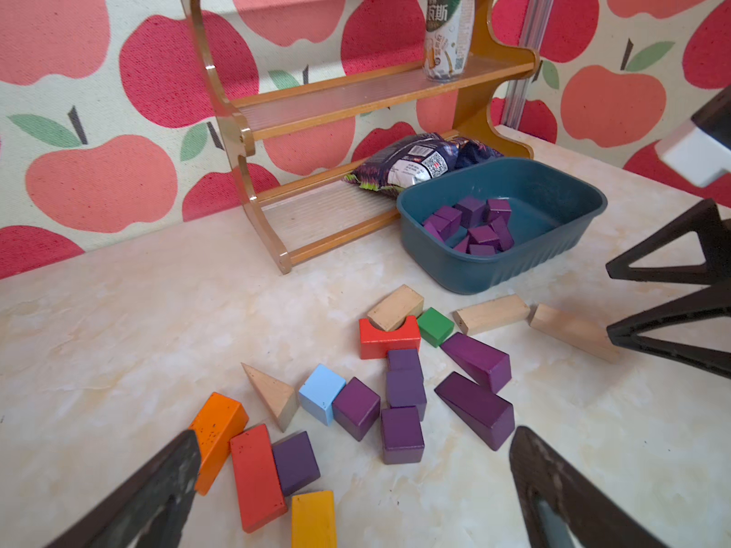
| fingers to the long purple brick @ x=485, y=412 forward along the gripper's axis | 4 inches |
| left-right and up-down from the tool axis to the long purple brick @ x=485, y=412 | Right: 4 inches, down: 5 inches |
